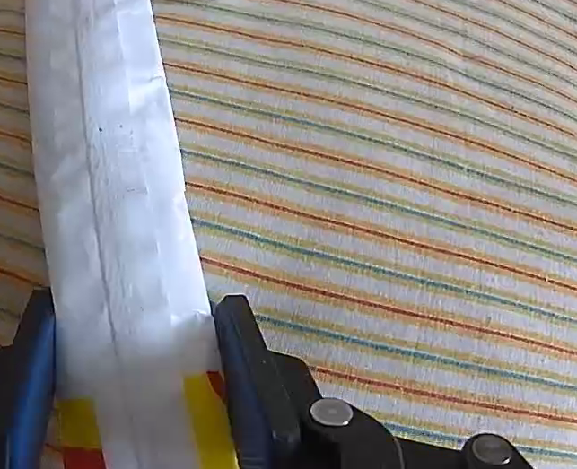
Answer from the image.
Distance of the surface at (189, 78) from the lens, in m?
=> around 0.154 meters
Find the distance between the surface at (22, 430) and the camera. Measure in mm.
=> around 73 millimeters
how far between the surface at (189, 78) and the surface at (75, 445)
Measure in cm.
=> around 10.5 centimeters
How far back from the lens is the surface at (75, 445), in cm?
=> around 9.8 centimeters
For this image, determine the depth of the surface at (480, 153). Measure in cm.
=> around 16.2 centimeters
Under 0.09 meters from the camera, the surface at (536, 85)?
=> no
